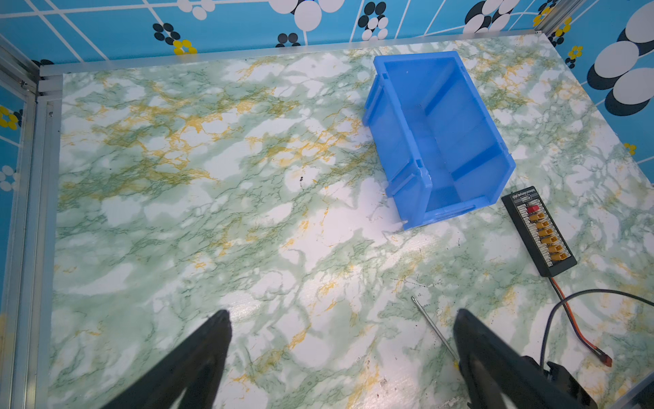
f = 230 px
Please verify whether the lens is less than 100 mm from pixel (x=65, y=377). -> No
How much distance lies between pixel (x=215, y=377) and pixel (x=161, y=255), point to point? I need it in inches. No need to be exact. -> 11
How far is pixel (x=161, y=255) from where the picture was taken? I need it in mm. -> 306
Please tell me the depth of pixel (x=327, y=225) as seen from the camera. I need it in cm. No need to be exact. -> 36
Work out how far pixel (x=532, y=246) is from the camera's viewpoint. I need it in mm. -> 408
